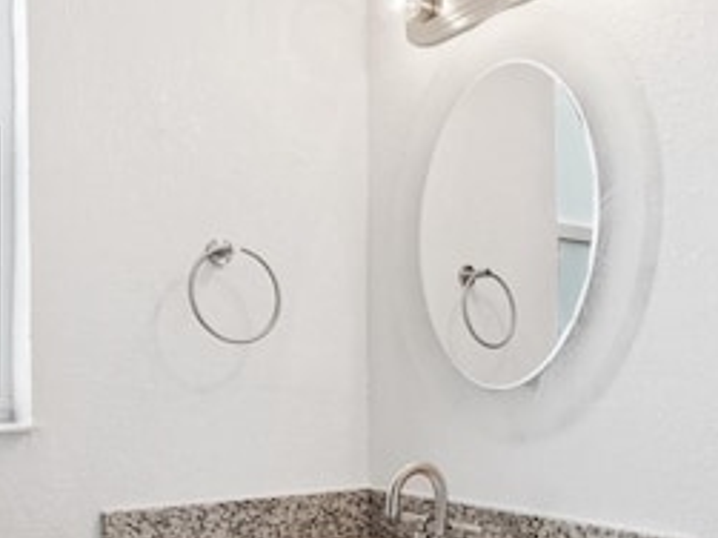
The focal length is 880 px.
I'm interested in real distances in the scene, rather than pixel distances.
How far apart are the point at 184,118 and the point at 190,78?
0.08 metres

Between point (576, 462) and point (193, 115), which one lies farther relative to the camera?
point (193, 115)

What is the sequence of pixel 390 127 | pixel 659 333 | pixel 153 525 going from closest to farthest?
pixel 659 333 < pixel 153 525 < pixel 390 127

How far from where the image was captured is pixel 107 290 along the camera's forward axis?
5.08 ft

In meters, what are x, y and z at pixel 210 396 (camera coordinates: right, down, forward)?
(-0.28, 0.24, 1.64)

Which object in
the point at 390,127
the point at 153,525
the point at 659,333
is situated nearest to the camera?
the point at 659,333

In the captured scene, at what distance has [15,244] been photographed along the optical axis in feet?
5.00

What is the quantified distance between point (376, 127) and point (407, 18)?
0.23m

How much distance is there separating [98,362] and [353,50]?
2.76 ft

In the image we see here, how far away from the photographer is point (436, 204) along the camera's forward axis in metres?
1.68

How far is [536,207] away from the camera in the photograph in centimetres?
149

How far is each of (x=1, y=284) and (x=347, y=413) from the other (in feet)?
2.30

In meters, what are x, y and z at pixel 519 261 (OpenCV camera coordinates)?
(0.27, -0.01, 1.52)

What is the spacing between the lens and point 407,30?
178 centimetres

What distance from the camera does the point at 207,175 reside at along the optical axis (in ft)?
5.52

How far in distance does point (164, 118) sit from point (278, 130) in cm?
24

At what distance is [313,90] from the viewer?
184 cm

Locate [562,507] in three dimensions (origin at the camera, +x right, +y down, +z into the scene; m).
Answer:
(0.33, 0.39, 1.40)

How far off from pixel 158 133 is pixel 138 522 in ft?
2.28

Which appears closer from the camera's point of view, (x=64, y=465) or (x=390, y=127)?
(x=64, y=465)

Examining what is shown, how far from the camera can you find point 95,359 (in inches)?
59.9

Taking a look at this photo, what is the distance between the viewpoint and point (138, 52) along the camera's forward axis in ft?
5.38

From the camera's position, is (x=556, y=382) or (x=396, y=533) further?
(x=396, y=533)
